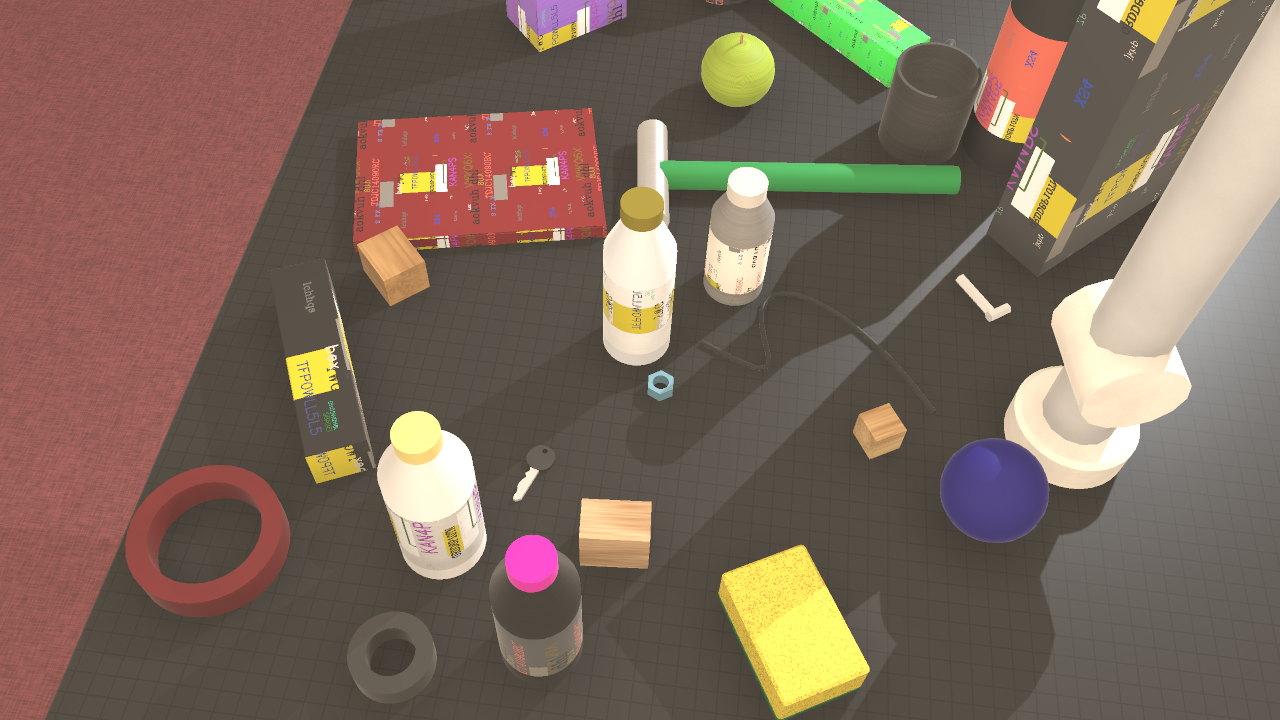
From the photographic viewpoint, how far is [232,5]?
2.47 m

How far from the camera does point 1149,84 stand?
78.6cm

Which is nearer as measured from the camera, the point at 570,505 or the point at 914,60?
the point at 570,505

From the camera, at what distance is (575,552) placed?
0.79 metres

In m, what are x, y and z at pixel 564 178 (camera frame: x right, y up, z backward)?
(-0.066, 0.158, -0.973)

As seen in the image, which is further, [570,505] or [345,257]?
[345,257]

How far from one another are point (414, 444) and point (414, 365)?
0.22 meters

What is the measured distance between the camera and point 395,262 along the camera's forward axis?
35.06 inches

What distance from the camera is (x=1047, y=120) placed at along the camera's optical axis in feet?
2.79

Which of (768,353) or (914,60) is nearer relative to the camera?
(768,353)

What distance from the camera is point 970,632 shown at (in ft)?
2.50

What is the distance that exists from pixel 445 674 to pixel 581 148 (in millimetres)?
477

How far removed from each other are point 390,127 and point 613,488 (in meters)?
0.41

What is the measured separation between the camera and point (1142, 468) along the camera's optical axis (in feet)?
2.75

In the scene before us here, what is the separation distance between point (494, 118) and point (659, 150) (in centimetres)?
15.6

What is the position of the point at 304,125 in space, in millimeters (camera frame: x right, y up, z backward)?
(-306, 214, -1021)

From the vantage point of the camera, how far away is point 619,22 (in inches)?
43.90
